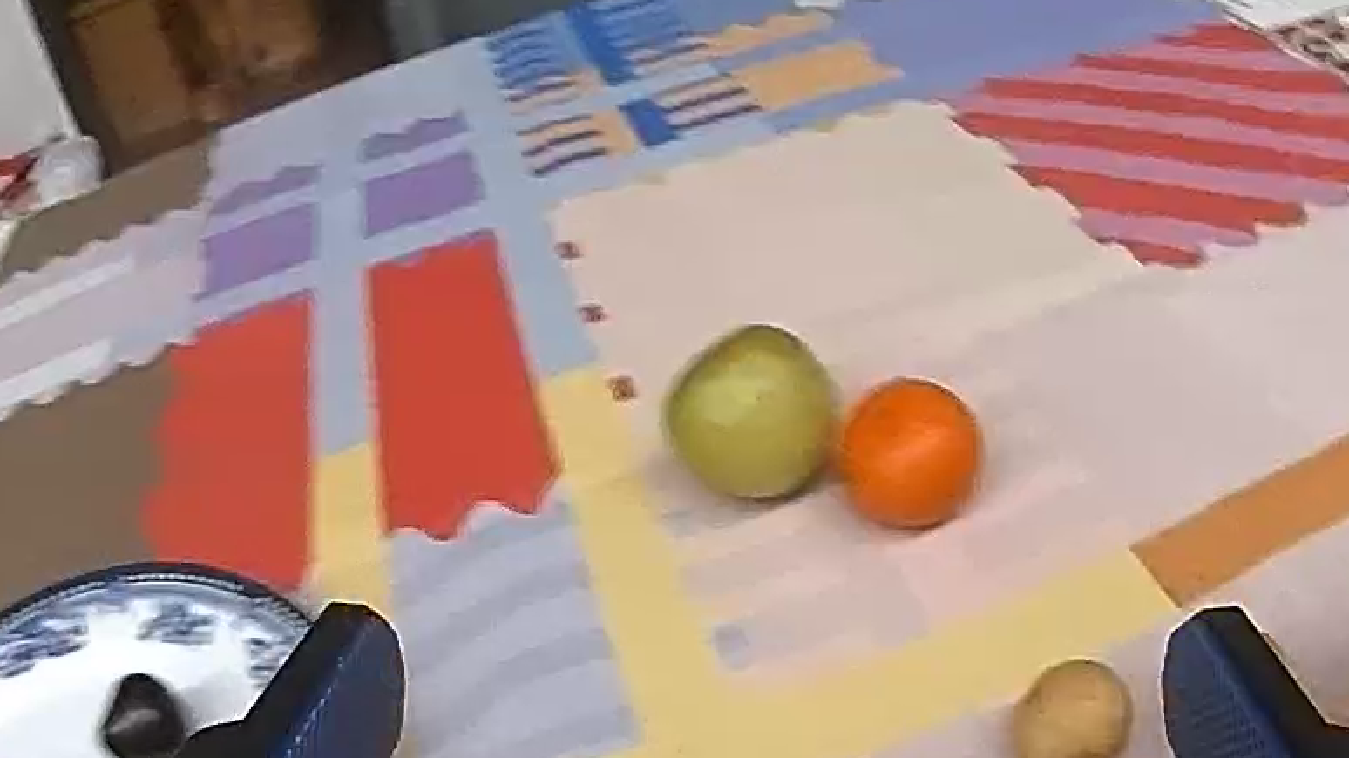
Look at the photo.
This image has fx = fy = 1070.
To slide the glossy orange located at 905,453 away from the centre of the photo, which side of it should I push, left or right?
left
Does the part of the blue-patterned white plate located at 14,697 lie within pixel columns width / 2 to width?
no
